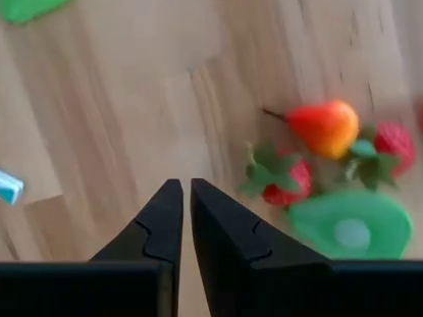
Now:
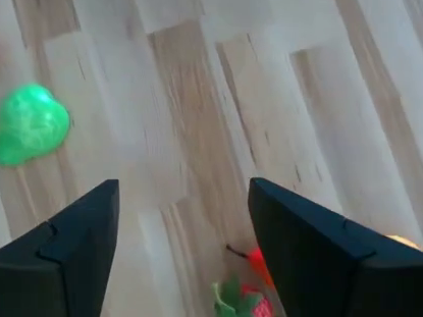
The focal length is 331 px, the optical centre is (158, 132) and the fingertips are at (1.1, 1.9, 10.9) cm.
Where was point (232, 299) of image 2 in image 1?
[267, 161]
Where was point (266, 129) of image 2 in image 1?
out of view
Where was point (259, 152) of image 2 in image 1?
out of view
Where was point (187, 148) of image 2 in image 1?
out of view
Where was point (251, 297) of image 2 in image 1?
[288, 158]
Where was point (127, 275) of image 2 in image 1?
[153, 144]
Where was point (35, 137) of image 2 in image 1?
out of view
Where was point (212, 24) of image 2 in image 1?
out of view
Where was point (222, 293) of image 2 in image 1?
[256, 154]
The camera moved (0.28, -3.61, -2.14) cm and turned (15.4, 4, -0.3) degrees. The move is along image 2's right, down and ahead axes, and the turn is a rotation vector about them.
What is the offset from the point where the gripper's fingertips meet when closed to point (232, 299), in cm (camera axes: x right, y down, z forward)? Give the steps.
Match in image 1: (267, 161)
Lens distortion: small
Without the rotation = (267, 161) rotated by (-15.4, -4, 0.3) degrees = (247, 254)
Disparity in y = 254 - 299 = -45 px
Pixels from centre = 254 - 132 = 122 px
Depth = (focal length * move down - pixels from centre * move ahead) / disparity = (331 * (-3.61) - 122 * (-2.14)) / (-45) = (-1194.91 - (-261.08)) / (-45) = -933.83 / (-45) = 20.8 cm
Right of the camera = (x - centre x) * depth / focal length = (232 - 158) * 20.8 / 331 = 4.7 cm
Down from the camera = (y - centre y) * depth / focal length = (299 - 132) * 20.8 / 331 = 10.5 cm
Offset = (right, down, depth) - fingertips = (4.7, 10.5, 20.8) - (1.1, 1.9, 10.9) = (3.6, 8.6, 9.9) cm
If I closed now, would that point be between the fingertips? no
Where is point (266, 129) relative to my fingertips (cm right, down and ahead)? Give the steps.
Match in image 1: out of view, so can't triangulate
Depth by eye ~ 22.7 cm
Right of the camera = (x - centre x) * depth / focal length = (266 - 158) * 22.7 / 331 = 7.4 cm
Down from the camera = (y - centre y) * depth / focal length = (129 - 132) * 22.7 / 331 = -0.2 cm
Offset = (right, down, depth) - fingertips = (7.4, -0.2, 22.7) - (1.1, 1.9, 10.9) = (6.3, -2.1, 11.8) cm
If I closed now, would that point be between the fingertips? no
